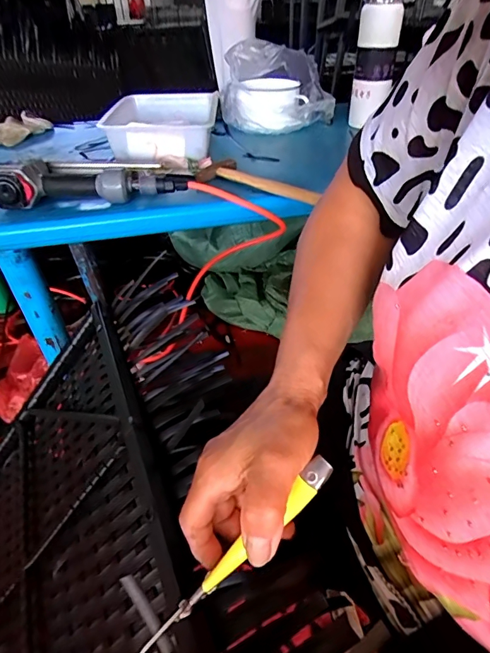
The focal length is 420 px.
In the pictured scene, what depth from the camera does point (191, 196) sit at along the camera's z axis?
655 mm

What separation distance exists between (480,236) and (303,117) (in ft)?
2.734

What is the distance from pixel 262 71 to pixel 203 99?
154 mm

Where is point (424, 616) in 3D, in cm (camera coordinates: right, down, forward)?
(10.8, 17.4, 25.3)

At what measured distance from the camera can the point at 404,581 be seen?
0.267m

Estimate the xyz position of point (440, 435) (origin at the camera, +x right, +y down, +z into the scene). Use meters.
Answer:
(0.096, 0.053, 0.206)

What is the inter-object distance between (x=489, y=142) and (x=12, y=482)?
24.37 inches

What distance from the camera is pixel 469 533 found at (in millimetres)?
196

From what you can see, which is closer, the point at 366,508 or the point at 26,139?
the point at 366,508

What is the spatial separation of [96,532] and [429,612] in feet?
0.884

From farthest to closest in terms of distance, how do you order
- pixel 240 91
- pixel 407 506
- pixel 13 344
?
pixel 13 344, pixel 240 91, pixel 407 506

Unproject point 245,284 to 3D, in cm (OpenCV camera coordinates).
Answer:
(0.3, -11.8, 117.8)

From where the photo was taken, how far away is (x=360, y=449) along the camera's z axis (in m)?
0.336

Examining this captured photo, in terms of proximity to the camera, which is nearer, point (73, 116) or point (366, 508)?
point (366, 508)

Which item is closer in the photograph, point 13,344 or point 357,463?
point 357,463

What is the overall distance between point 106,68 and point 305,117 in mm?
1154

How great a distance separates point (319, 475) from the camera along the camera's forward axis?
23.1cm

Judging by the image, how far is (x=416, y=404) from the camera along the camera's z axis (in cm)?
22.2

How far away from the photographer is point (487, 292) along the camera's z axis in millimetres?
186

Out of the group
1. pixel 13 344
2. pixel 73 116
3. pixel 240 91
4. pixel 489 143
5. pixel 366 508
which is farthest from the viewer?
pixel 73 116

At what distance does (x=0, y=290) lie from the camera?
1273 mm

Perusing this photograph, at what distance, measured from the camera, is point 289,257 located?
1226 mm

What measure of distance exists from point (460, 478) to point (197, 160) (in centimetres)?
71.8
